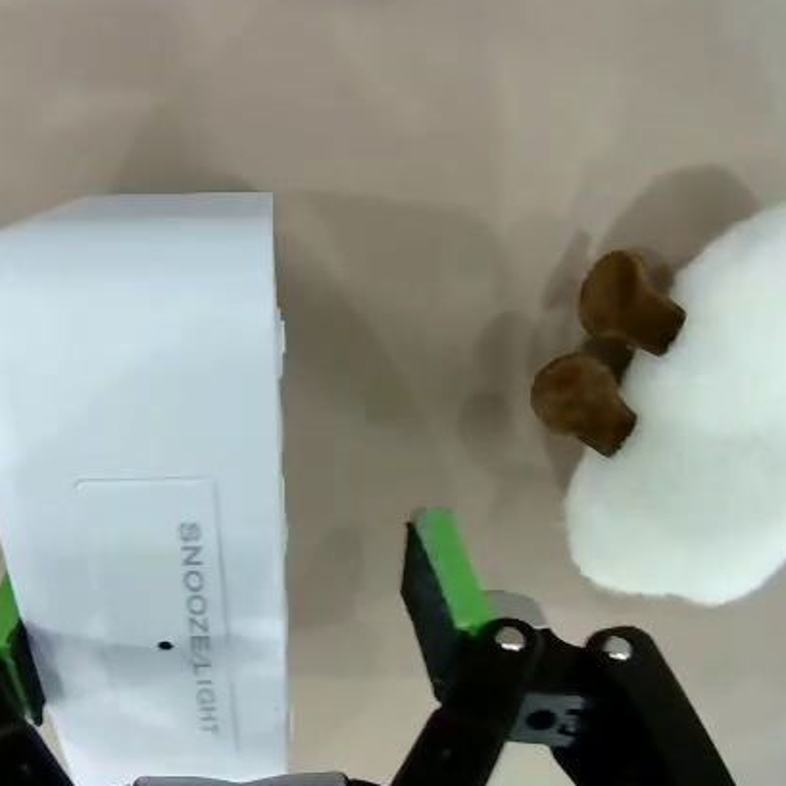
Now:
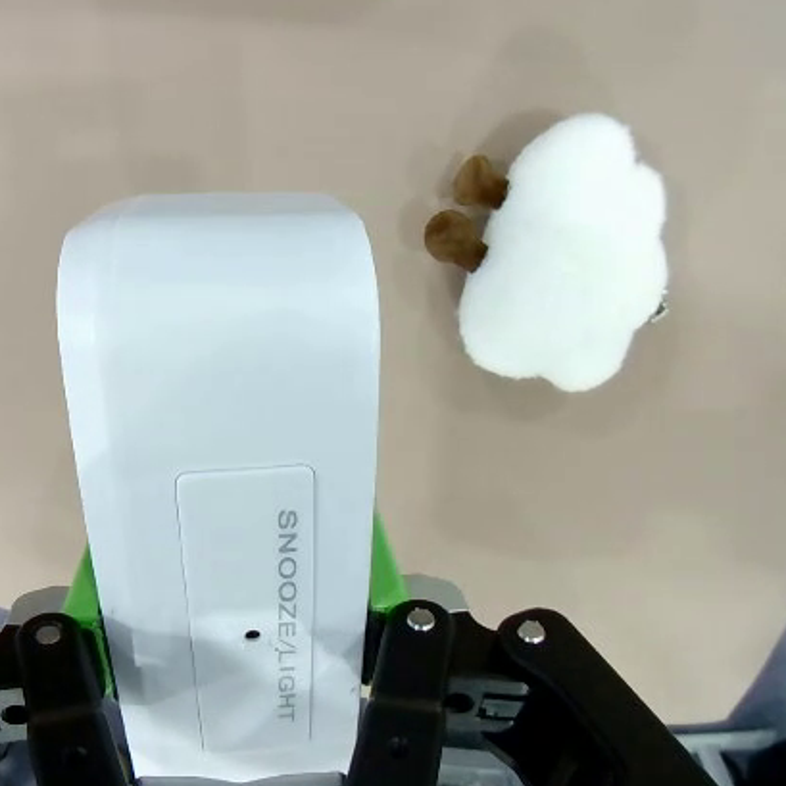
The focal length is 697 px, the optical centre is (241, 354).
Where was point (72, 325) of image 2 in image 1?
moved
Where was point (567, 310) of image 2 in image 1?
[735, 517]
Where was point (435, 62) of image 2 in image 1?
[547, 75]
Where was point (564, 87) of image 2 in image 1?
[735, 131]
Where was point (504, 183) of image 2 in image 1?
[672, 311]
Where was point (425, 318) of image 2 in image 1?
[499, 482]
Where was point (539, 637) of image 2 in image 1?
on the gripper
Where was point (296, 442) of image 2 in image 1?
moved
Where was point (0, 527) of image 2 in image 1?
out of view
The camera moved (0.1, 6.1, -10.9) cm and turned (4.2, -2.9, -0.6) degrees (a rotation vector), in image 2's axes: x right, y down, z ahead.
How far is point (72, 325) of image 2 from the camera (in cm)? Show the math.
Match in image 1: it moved, so can't triangulate
Estimated depth ≈ 9.4 cm
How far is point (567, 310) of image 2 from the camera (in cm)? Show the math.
Match in image 1: (735, 517)
Lens distortion: too large to triangulate
Estimated depth ≈ 22.4 cm
